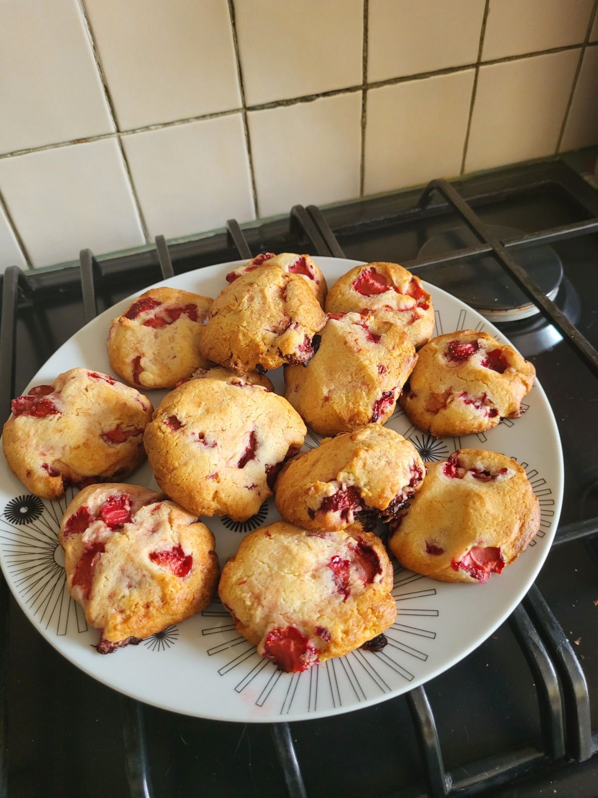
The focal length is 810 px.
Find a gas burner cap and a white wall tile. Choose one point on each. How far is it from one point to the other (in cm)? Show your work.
Gas burner cap: at (491, 275), depth ≈ 59.3 cm
White wall tile: at (191, 175), depth ≈ 60.3 cm
Gap in the image plane ≈ 23.5 cm
Depth gap = 60.3 - 59.3 = 1.0 cm
Distance = √(gap in the image plane² + depth gap²) = √(23.5² + 1.0²) = 23.5 cm
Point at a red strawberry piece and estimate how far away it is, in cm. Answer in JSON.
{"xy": [289, 650], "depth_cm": 38.6}
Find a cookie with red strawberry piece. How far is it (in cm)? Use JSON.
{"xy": [308, 593], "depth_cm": 39.6}
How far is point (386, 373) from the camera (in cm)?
45.9
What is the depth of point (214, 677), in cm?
38.6
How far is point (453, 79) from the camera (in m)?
0.603
